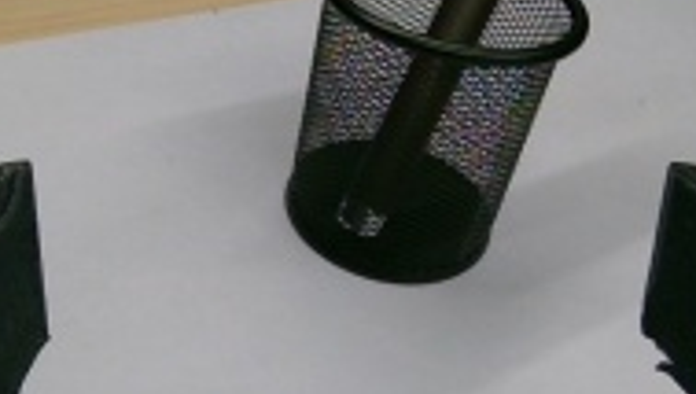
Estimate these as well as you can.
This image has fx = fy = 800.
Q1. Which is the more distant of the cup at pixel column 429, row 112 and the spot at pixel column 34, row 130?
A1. I'd go with the spot at pixel column 34, row 130.

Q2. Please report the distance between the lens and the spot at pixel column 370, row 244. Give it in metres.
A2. That's 0.29 metres.

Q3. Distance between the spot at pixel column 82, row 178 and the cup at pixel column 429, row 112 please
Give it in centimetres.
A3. Looks like 14 centimetres.

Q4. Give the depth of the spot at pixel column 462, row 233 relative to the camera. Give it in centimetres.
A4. Depth: 29 centimetres.

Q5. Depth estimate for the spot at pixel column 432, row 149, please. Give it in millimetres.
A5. I'd estimate 261 millimetres.

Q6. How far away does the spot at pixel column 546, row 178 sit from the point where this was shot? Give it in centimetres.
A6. Roughly 37 centimetres from the viewpoint.

